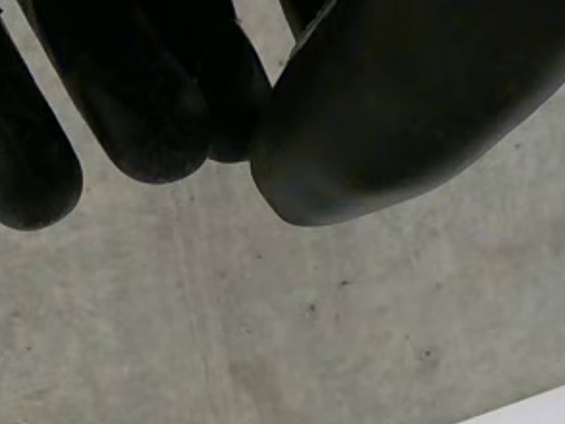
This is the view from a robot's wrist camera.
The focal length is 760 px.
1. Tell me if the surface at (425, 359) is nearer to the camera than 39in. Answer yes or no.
Yes
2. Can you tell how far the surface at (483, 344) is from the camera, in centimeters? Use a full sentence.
The range from the camera to the surface at (483, 344) is 78.4cm.
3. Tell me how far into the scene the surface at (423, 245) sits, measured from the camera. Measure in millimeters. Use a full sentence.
From the lens, the surface at (423, 245) is about 756mm away.
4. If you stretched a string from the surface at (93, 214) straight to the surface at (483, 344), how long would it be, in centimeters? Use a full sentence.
From the surface at (93, 214) to the surface at (483, 344) it is 41.6cm.
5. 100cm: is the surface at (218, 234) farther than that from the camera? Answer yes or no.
No
